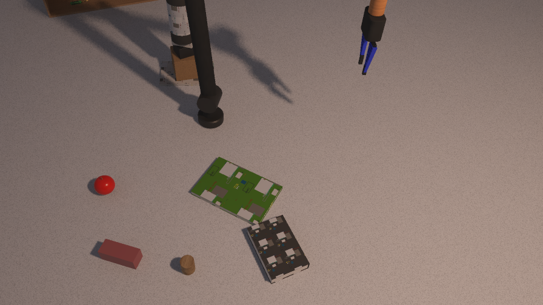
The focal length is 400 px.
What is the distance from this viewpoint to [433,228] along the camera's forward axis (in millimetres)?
1265

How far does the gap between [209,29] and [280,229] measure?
1.090 metres

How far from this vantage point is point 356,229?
1.244 meters

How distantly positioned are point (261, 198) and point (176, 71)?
0.641 m

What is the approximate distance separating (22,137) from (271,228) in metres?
0.913

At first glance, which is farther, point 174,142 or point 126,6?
point 126,6

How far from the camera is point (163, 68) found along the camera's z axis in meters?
1.648

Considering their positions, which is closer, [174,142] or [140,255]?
[140,255]

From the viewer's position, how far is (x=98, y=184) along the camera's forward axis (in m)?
1.217

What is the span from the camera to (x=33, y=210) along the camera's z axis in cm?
120.2

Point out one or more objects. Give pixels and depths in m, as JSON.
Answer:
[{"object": "cylinder", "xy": [187, 264], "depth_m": 1.079}, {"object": "block", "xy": [120, 253], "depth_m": 1.089}, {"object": "book", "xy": [237, 191], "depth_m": 1.281}]

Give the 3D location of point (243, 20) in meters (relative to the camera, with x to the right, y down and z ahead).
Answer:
(-0.134, -0.629, 1.932)

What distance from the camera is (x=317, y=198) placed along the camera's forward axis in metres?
1.305

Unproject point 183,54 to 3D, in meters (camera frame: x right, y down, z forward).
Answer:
(-0.333, -0.372, 1.541)

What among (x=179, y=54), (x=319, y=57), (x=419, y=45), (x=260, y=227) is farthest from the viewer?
(x=419, y=45)

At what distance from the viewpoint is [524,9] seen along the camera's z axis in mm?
2206

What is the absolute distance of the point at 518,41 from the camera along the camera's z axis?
6.543 feet

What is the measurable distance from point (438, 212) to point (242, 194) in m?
0.632
